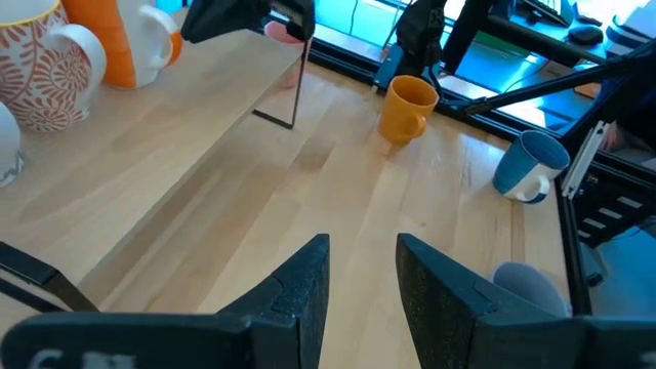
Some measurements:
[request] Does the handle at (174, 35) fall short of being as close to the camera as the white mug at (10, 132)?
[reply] Yes.
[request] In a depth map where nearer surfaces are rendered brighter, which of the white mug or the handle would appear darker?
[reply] The handle.
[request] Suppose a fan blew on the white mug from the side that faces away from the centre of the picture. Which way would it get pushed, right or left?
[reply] Right.
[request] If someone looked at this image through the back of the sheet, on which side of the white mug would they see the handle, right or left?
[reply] Left.
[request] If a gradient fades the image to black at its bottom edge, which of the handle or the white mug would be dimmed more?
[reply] The white mug.
